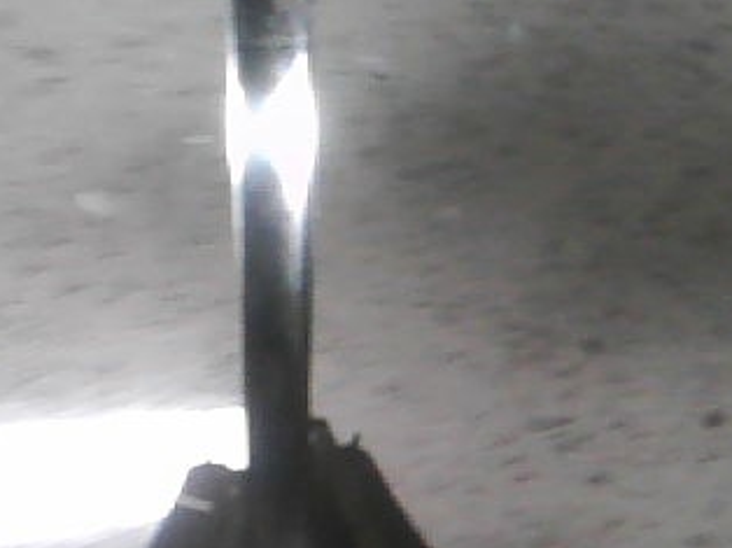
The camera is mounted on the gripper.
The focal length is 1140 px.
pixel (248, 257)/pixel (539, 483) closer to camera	Pixel (248, 257).
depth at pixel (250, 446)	10.3 centimeters.
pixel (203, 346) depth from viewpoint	22.3 centimeters.
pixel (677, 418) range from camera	22.9 centimeters.
